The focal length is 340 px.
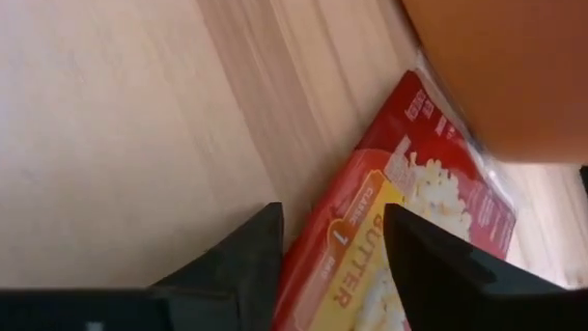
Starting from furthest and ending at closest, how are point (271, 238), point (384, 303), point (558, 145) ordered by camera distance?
point (558, 145)
point (384, 303)
point (271, 238)

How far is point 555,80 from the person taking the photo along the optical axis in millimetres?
127

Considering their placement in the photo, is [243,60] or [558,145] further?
[558,145]

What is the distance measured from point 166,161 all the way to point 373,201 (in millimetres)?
71

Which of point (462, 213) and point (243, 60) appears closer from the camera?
point (243, 60)

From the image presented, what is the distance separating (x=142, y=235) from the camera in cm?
8.3

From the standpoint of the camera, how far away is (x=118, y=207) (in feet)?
0.27

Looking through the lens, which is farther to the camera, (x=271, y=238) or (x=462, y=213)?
(x=462, y=213)

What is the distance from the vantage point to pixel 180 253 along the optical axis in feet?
0.29

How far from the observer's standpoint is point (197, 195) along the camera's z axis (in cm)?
9.1

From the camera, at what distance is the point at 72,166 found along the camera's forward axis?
76mm

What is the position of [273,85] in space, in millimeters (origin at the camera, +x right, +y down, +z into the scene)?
(-7, -26, 107)

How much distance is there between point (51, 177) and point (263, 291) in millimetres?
53

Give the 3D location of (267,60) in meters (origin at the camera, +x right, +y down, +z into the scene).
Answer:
(-0.009, -0.033, 0.107)

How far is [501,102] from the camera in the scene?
15.0 centimetres

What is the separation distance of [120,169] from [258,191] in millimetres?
37

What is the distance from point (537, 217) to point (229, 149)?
0.699ft

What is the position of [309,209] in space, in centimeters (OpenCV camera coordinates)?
(0.5, 1.4, 11.1)

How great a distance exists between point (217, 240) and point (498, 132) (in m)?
0.15

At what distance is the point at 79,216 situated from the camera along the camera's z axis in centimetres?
7.6

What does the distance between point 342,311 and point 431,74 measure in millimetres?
116

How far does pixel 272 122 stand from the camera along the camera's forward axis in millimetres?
106

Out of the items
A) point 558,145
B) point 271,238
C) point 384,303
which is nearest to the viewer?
point 271,238
